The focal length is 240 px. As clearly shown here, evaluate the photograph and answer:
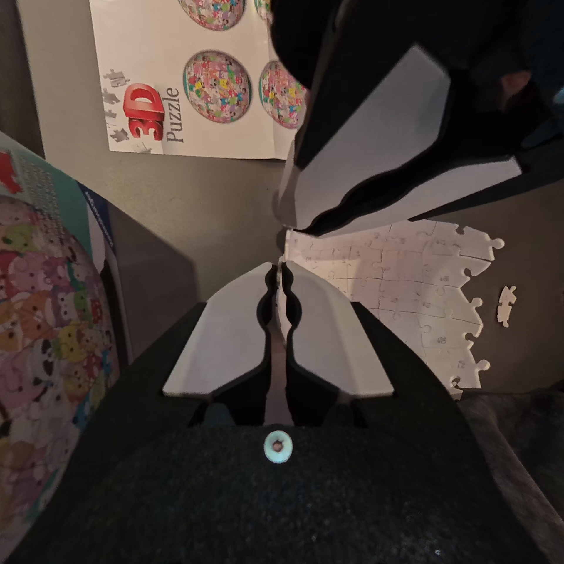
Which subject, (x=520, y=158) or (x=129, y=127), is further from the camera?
(x=129, y=127)

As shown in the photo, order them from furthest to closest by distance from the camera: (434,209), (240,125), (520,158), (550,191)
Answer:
(550,191) > (240,125) > (434,209) > (520,158)

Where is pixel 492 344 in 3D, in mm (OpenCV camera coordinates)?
(241, 72, 270)

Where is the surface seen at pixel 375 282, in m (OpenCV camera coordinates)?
(0.075, 0.000, 0.189)

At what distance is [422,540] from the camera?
1.50 inches

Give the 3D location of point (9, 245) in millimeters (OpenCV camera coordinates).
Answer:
(-79, -11, 69)

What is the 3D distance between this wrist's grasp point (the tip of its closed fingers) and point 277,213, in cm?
5.9

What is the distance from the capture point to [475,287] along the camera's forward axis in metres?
0.26

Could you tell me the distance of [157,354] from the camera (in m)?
0.07

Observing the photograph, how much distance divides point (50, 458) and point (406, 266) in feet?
0.68

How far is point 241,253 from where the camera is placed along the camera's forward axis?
7.00 inches

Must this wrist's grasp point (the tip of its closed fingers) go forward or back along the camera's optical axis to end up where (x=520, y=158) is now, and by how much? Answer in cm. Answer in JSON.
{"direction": "back", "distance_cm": 7.2}

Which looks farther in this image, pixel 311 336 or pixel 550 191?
pixel 550 191

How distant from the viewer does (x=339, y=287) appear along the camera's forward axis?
19.3 centimetres

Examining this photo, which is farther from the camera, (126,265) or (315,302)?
(126,265)

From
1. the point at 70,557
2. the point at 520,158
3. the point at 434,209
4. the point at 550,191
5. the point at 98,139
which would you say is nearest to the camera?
the point at 70,557

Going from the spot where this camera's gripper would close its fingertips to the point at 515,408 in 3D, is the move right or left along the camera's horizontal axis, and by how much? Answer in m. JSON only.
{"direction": "right", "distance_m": 0.280}

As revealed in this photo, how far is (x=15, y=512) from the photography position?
0.198 ft

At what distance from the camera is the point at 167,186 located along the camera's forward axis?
0.522 ft

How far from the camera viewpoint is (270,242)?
184mm

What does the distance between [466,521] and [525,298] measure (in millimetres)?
354

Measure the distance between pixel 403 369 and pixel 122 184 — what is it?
18.2cm

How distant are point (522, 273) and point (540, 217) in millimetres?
70

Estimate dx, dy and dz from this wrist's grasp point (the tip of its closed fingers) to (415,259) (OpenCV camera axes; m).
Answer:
(0.099, -0.007, 0.030)

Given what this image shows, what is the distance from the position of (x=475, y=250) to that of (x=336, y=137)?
0.13 metres

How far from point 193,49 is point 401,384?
0.22 metres

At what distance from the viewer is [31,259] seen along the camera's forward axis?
0.254 ft
